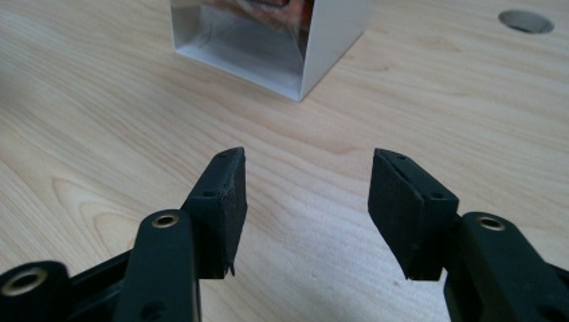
est. distance the surface at (422, 274) to the surface at (140, 180):
17 centimeters
est. distance the surface at (478, 238) to the surface at (243, 32):
27 centimeters
est. distance the surface at (93, 108) to the surface at (352, 220):
21 centimeters
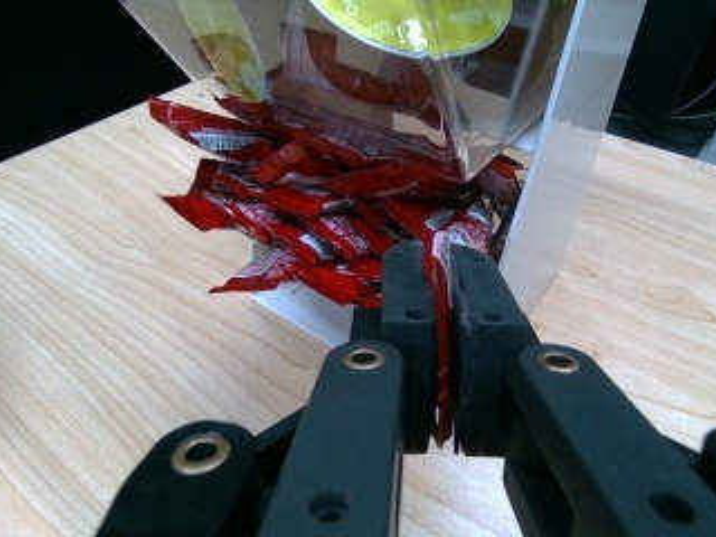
est. distance the surface at (377, 238) to the surface at (95, 101):
88 centimeters
est. distance the surface at (667, 198) to the surface at (363, 399):
36 centimeters
est. distance the surface at (390, 334) to the surface at (641, 265):
27 centimeters
